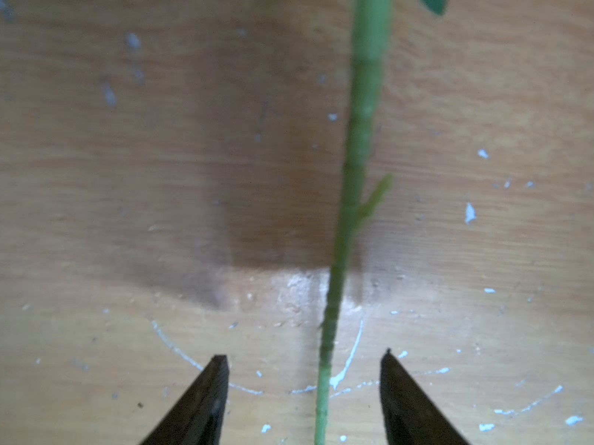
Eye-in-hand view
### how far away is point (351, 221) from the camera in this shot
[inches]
approximately 3.8 in

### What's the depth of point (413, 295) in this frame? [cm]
approximately 11.0 cm

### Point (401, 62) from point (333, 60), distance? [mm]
approximately 22 mm

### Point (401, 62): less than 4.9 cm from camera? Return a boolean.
false

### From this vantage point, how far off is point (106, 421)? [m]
approximately 0.135 m

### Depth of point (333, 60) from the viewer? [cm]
approximately 7.7 cm

